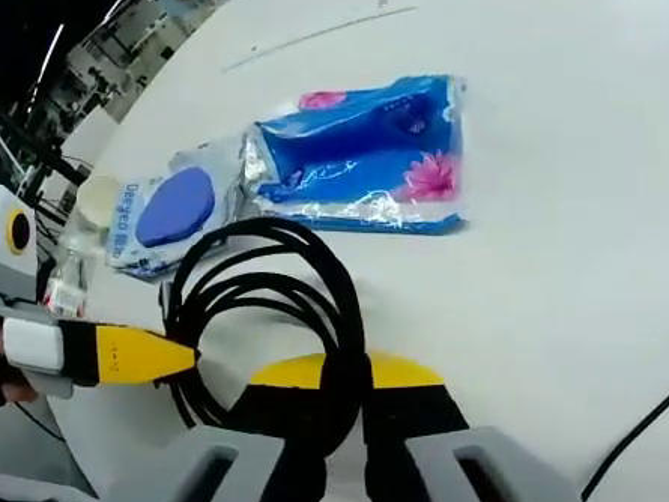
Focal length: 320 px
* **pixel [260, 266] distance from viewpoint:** 19.2 centimeters.
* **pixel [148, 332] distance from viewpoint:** 12.8 centimeters.
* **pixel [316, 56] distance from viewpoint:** 28.1 centimeters.
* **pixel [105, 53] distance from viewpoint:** 326.1 centimeters.
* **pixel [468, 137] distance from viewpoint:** 16.1 centimeters.
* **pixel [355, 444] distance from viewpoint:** 12.4 centimeters.
